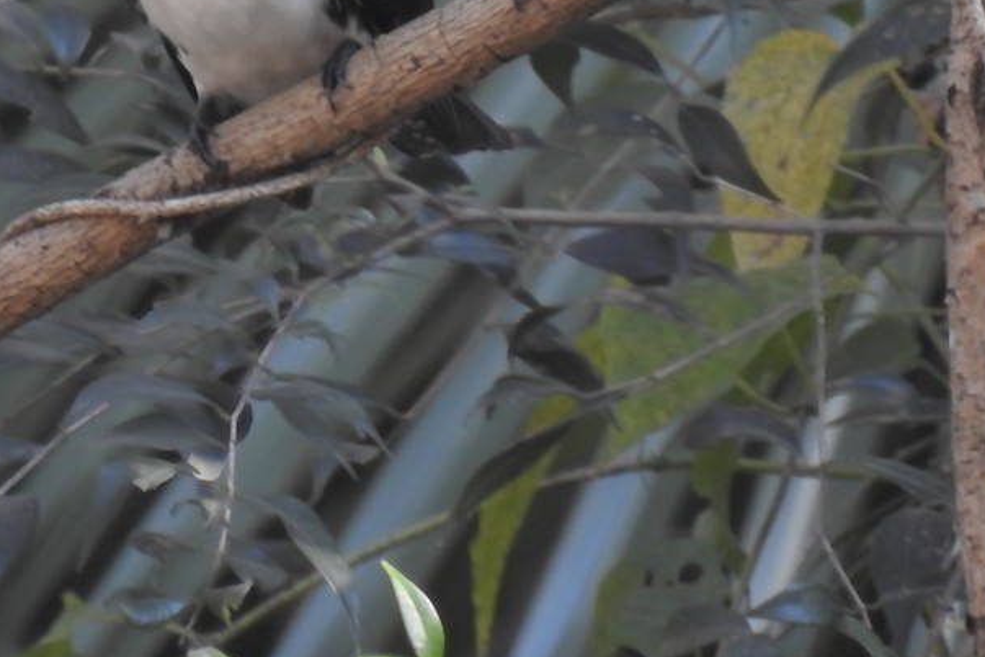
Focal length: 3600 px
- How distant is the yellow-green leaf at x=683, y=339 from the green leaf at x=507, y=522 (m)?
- 0.059 m
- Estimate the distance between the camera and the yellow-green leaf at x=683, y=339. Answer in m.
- 0.801 m
